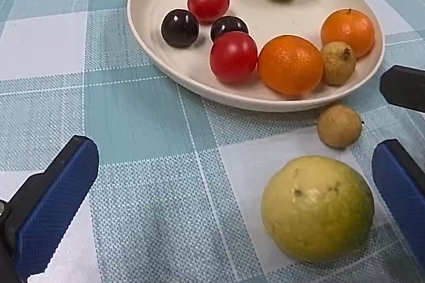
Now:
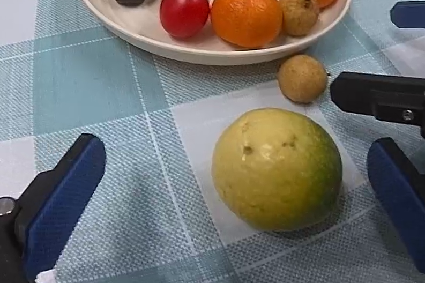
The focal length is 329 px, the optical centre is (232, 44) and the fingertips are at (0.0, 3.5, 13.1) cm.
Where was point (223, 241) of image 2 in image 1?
[263, 270]
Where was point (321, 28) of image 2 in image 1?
[357, 79]
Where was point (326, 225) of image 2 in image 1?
[355, 258]
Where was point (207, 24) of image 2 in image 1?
[254, 72]
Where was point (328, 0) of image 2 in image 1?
[364, 51]
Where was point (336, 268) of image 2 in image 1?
out of view
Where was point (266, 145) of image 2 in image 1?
[314, 189]
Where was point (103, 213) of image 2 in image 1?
[154, 241]
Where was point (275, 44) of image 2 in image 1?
[316, 93]
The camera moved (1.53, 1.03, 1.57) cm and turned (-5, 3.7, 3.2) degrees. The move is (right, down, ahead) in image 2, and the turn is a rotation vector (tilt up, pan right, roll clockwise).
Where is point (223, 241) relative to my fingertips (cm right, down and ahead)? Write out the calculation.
Same point in image 1: (263, 270)
Lens distortion: too large to triangulate
Depth by eye ≈ 11.7 cm
Right of the camera ≈ -0.4 cm
Down from the camera ≈ 8.1 cm
From the fingertips = (right, down, depth) - fingertips = (-0.4, 8.1, 11.7) - (0.0, 3.5, 13.1) = (-0.4, 4.6, -1.4) cm
Would closing now pinch that exact spot? no
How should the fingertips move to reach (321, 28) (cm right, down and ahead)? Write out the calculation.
Same point in image 1: (357, 79)
Lens distortion: too large to triangulate
Depth by eye ≈ 20.4 cm
Right of the camera = (x - centre x) · depth / focal length = (321 - 232) · 20.4 / 329 = 5.5 cm
Down from the camera = (y - centre y) · depth / focal length = (28 - 44) · 20.4 / 329 = -1.0 cm
From the fingertips = (right, down, depth) - fingertips = (5.5, -1.0, 20.4) - (0.0, 3.5, 13.1) = (5.5, -4.5, 7.3) cm
Would closing now pinch that exact spot? no
